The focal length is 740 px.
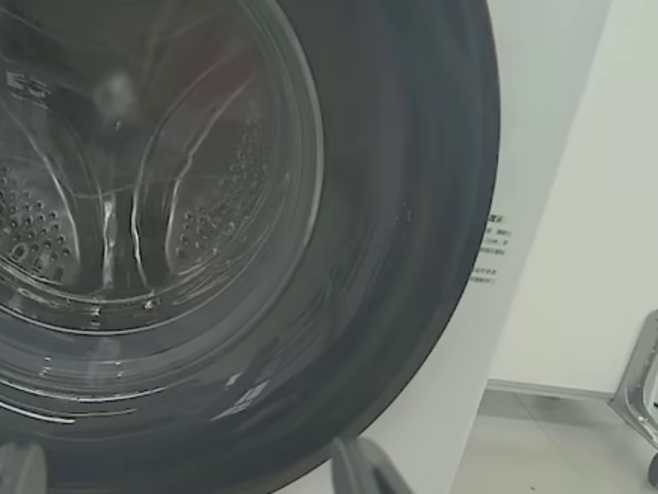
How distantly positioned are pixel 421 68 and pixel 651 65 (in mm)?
769

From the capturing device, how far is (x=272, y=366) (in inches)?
17.74

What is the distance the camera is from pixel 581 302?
1185mm

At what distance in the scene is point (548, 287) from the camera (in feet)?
3.85

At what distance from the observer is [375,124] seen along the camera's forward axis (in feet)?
1.39

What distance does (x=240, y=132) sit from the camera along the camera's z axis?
44.6 cm

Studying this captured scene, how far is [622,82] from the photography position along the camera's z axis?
108.3 centimetres

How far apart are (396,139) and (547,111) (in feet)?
0.34

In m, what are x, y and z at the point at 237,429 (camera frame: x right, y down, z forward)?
(-0.054, 0.113, 0.448)

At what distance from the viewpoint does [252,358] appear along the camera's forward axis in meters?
0.45

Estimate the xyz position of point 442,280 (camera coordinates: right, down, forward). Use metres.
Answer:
(0.061, 0.020, 0.430)

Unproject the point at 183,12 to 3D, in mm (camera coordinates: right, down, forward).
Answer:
(-81, -128, 427)

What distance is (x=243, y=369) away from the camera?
0.45 meters

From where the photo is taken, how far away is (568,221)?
3.739ft
